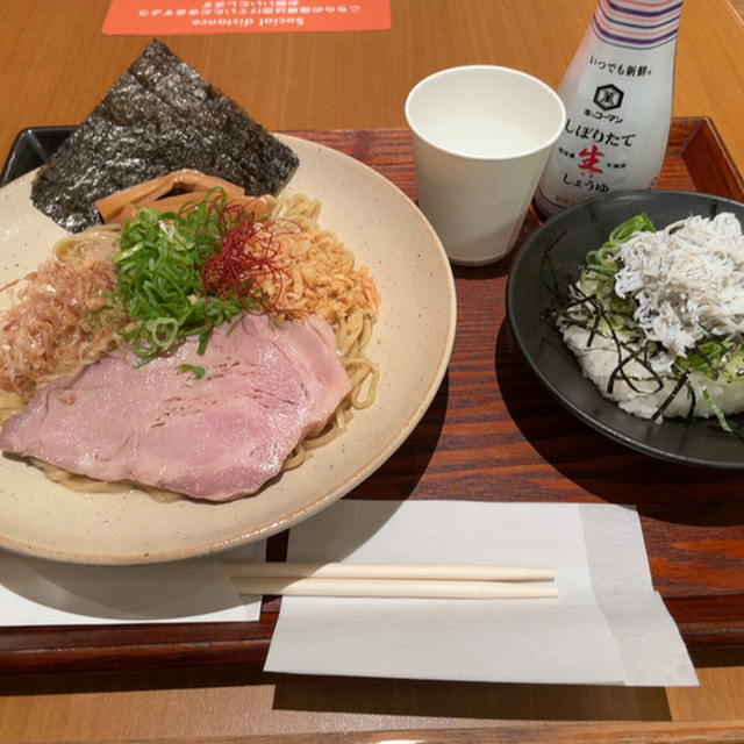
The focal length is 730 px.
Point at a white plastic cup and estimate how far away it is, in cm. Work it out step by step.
Pixel: (480, 154)
Edges: (471, 265), (489, 65)
Span in the image = sqrt((489 - 471)^2 + (265 - 65)^2) = 201 px
Actual span ≈ 9.4 cm
Distance = focal length * actual span / span in the image = 730 * 9.4 / 201 = 34.1 cm
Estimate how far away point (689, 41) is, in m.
0.51
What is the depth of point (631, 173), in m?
0.35
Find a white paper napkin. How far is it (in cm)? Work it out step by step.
Pixel: (485, 629)
Edges: (283, 598), (663, 605)
Span in the image = sqrt((663 - 283)^2 + (605 - 598)^2) = 380 px
Actual span ≈ 13.9 cm
Distance = focal length * actual span / span in the image = 730 * 13.9 / 380 = 26.7 cm
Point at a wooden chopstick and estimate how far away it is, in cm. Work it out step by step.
Pixel: (391, 581)
Edges: (230, 577), (556, 588)
Span in the image = sqrt((556 - 230)^2 + (588 - 577)^2) = 326 px
Actual span ≈ 12.2 cm
Distance = focal length * actual span / span in the image = 730 * 12.2 / 326 = 27.3 cm
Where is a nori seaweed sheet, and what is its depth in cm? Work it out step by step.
Pixel: (157, 142)
Edges: (38, 170), (257, 123)
Span in the image = sqrt((257 - 38)^2 + (170 - 123)^2) = 224 px
Actual span ≈ 11.4 cm
Distance = focal length * actual span / span in the image = 730 * 11.4 / 224 = 37.2 cm
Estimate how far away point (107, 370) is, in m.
0.32
